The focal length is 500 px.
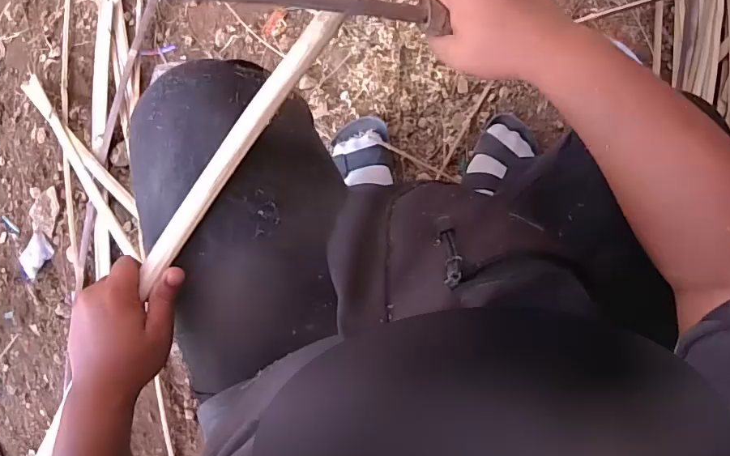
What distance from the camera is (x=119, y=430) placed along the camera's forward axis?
1.146ft

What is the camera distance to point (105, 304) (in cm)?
35.3

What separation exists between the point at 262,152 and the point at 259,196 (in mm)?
36

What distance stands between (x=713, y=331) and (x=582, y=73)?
19.2 centimetres

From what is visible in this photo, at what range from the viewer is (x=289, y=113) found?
41.7 centimetres

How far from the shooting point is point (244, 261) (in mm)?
401

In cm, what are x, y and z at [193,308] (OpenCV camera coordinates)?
(-15.1, 7.7, 42.9)

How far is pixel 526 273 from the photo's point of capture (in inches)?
10.83

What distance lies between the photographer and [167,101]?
15.29 inches

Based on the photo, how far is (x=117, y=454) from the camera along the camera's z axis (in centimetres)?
34.6

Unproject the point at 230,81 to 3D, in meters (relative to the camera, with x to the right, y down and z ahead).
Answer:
(-0.112, -0.120, 0.393)

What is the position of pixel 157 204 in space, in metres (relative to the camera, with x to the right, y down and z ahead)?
(-0.175, -0.015, 0.398)

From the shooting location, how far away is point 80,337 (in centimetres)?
35.8

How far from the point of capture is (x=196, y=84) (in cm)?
38.7

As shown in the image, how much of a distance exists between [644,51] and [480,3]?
59.8 centimetres
